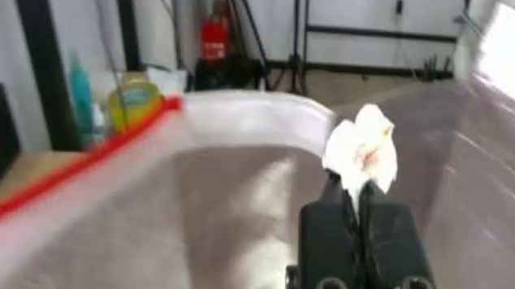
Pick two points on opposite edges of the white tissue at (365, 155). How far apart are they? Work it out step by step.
Actual size ≈ 2.2 cm
Opposite edges: (339, 175), (391, 137)
Size in pixels = √((391 − 339)² + (175 − 137)²) = 64 px
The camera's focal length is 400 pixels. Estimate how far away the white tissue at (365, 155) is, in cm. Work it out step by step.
Distance from the camera = focal length × actual size ÷ size in pixels = 400 × 2.2 ÷ 64 = 13.8 cm
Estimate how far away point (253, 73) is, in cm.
238.2
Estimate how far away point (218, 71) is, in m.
2.327
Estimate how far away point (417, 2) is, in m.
2.853
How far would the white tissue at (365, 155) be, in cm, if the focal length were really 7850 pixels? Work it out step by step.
Distance from the camera = focal length × actual size ÷ size in pixels = 7850 × 2.2 ÷ 64 = 269.8 cm
